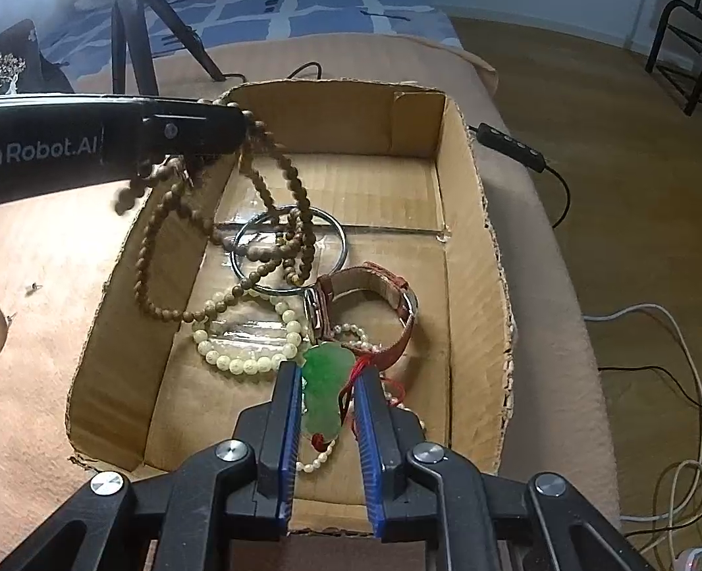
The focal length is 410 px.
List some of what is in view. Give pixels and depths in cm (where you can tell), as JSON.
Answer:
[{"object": "brown beads", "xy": [278, 205], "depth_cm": 26.9}, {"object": "box", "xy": [476, 271], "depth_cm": 19.5}, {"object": "metal bangle", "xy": [234, 252]}, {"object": "brown-strap watch", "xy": [371, 285], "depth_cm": 22.9}, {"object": "green jade pendant", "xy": [324, 383], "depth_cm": 12.4}, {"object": "pale bead bracelet", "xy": [239, 363]}]

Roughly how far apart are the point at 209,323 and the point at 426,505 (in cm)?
18.0

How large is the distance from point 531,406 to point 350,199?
17.6 cm

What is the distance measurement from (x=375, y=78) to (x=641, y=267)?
0.647 m

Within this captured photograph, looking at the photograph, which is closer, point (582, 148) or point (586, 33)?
point (582, 148)

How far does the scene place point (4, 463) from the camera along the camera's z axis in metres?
0.170

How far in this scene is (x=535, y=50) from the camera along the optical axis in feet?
3.948

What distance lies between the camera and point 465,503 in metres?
0.066

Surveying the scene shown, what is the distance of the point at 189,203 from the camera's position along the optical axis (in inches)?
9.45

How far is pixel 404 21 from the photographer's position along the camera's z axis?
1.715 ft

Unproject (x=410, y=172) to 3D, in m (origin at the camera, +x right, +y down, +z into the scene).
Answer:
(0.045, -0.083, 0.289)

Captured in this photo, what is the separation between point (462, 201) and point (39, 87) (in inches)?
17.74

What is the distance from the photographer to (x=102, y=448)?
5.81 inches

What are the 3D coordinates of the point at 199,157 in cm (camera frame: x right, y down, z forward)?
(-5.4, -4.6, 13.3)

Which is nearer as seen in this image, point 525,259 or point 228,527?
point 228,527

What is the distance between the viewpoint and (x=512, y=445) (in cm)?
19.2

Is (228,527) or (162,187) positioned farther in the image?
(162,187)

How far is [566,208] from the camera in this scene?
2.368 feet
